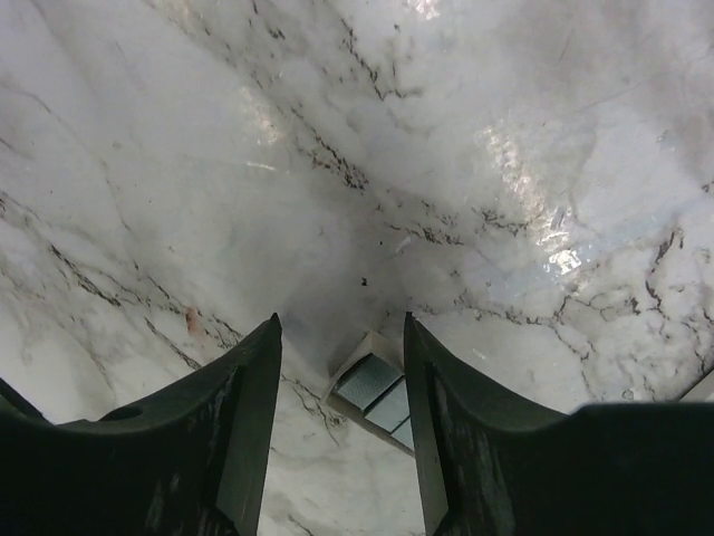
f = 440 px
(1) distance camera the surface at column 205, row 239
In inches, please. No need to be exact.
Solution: The surface at column 205, row 239 has a depth from the camera of 6 in.
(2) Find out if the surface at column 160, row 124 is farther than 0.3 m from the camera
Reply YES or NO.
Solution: NO
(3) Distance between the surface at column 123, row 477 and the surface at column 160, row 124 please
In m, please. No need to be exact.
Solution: The segment joining the surface at column 123, row 477 and the surface at column 160, row 124 has a length of 0.11 m.
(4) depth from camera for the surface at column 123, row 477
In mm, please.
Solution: From where the picture was taken, the surface at column 123, row 477 is about 53 mm away.
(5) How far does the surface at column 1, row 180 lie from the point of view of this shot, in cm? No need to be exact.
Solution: Along the camera's viewing axis, the surface at column 1, row 180 is 14 cm out.
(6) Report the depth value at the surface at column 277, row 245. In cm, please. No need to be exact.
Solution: The surface at column 277, row 245 appears at a camera distance of 15 cm.
